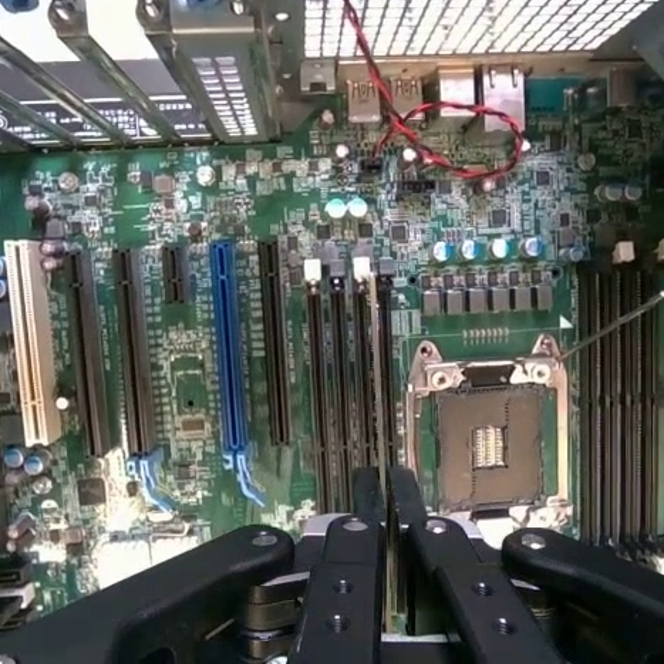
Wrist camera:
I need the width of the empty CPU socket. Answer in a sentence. The empty CPU socket measures 4.8cm across.
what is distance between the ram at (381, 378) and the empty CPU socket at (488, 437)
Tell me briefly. Straight-line distance, the ram to the empty CPU socket: 5.8cm.
